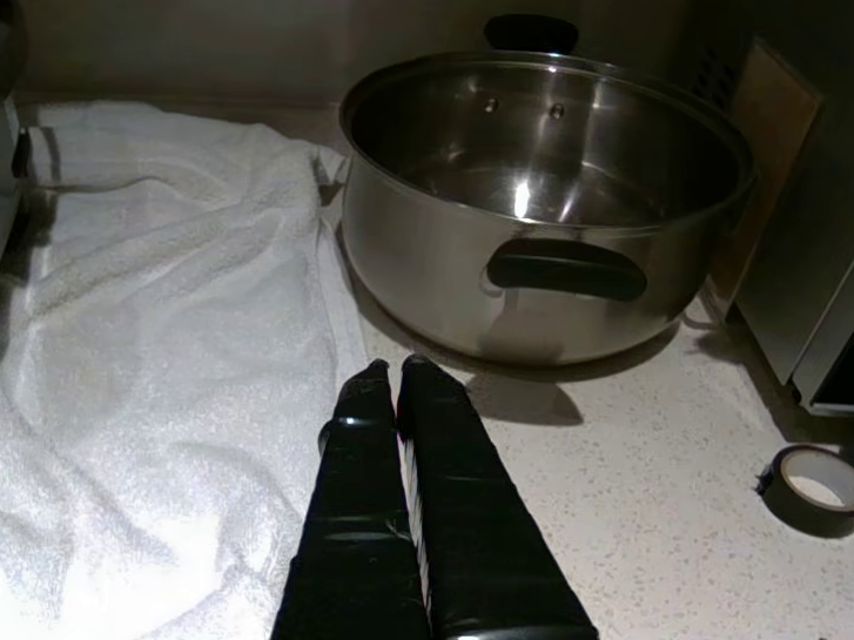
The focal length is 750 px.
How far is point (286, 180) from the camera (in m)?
0.588
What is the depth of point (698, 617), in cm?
36.2
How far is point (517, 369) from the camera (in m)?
0.475
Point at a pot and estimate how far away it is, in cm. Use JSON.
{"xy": [546, 188], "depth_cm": 56.7}
